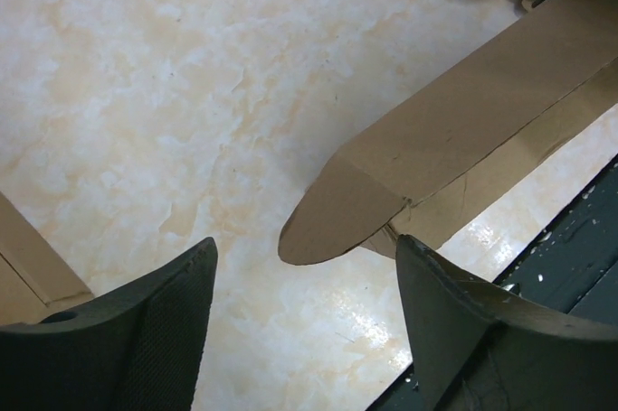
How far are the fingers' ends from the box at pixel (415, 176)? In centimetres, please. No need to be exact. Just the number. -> 5
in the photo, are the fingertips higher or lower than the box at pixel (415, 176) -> lower
